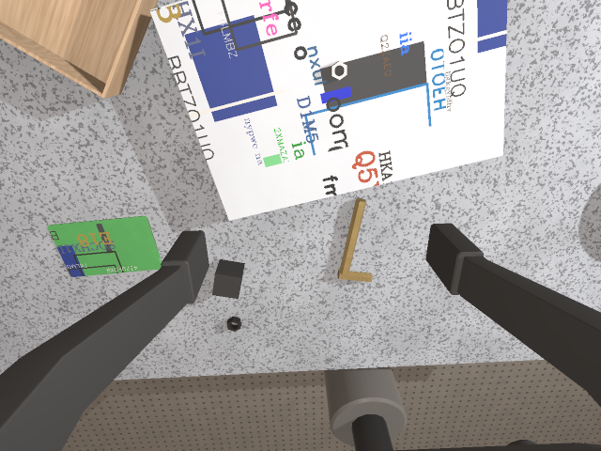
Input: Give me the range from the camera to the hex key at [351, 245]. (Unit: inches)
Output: 12.0 in
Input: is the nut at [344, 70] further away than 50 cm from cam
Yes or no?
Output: No
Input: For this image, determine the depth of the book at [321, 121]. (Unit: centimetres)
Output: 23.9 cm
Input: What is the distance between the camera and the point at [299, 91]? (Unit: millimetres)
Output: 230 mm
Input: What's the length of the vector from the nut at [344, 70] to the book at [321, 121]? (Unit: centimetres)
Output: 3.5 cm
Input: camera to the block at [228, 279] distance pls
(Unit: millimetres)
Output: 297 mm
